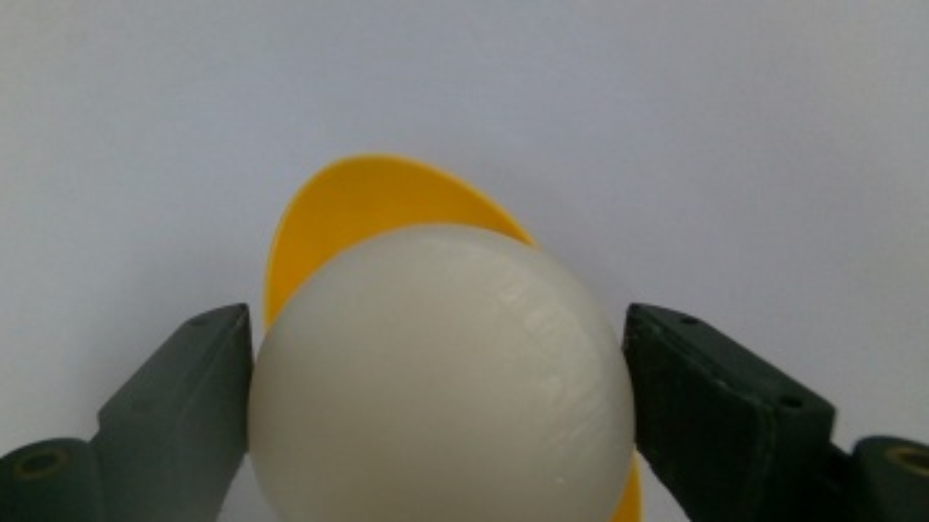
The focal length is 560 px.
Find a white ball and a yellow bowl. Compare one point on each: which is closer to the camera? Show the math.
White ball: at (444, 395), depth ≈ 8.0 cm
Yellow bowl: at (375, 194), depth ≈ 15.1 cm
Compare the depths: 8.0 < 15.1
Closer to the camera: white ball
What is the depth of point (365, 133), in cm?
21.2
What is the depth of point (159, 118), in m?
0.223
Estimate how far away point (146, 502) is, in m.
0.067
